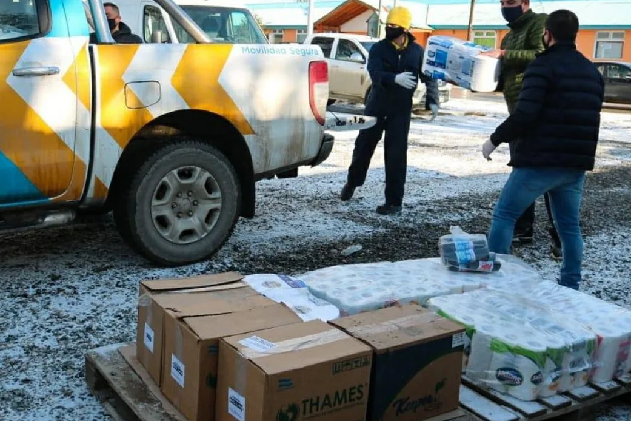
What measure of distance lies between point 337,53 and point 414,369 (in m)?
15.6

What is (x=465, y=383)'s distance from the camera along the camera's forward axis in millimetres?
2999

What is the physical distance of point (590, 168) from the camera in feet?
13.4

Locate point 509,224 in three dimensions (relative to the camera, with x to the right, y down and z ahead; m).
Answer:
(1.19, 0.09, 4.32)

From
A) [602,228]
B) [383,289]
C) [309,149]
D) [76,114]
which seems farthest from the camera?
[602,228]

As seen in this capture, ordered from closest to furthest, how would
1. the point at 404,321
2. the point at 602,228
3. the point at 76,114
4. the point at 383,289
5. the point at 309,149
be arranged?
the point at 404,321
the point at 383,289
the point at 76,114
the point at 309,149
the point at 602,228

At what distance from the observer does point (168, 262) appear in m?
4.70

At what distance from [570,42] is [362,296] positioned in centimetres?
205

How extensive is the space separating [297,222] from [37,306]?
2724 millimetres

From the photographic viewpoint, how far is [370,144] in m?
6.84

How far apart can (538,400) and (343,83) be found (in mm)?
14821

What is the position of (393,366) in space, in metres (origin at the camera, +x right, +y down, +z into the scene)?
(0.28, 0.56, 2.54)

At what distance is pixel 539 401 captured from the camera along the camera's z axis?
9.47 feet

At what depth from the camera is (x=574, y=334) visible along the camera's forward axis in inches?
118

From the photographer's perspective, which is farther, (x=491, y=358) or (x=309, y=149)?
(x=309, y=149)

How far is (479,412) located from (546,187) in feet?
6.08

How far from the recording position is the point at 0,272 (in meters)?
4.59

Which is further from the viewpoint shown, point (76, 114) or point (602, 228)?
point (602, 228)

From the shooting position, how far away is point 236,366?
7.83 ft

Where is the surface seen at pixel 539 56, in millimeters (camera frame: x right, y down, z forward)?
(1299, -892, 4114)

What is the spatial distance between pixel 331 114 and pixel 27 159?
387 cm

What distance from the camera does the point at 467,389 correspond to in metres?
2.97

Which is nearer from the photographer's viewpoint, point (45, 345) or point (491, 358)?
point (491, 358)
